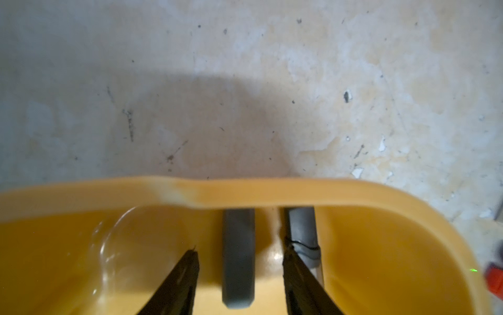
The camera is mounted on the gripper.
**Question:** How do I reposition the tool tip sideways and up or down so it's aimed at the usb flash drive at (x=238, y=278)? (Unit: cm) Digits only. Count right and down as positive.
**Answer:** [-0.3, 1.3]

